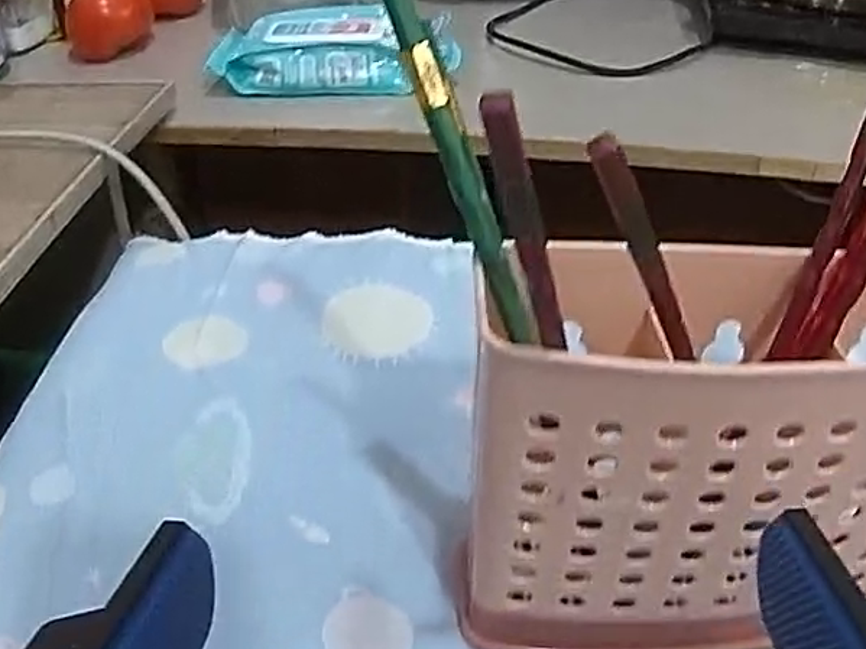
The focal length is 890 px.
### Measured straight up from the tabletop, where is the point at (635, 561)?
0.054 m

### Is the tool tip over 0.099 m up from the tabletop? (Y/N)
Y

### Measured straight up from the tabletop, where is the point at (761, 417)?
0.122 m

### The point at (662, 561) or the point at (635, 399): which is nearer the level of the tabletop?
the point at (662, 561)

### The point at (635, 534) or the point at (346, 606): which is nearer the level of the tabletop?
the point at (346, 606)

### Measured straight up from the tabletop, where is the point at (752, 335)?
0.102 m

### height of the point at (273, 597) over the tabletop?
0.000 m

